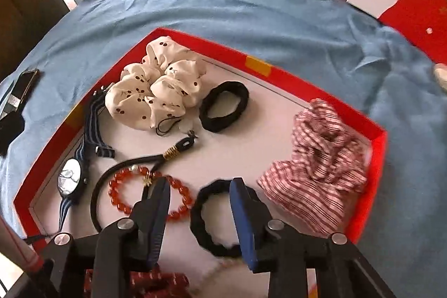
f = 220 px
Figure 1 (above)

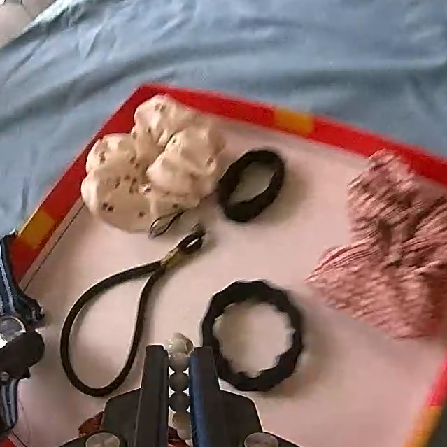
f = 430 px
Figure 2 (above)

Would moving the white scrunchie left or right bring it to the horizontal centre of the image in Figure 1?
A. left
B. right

B

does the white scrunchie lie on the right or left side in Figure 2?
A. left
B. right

A

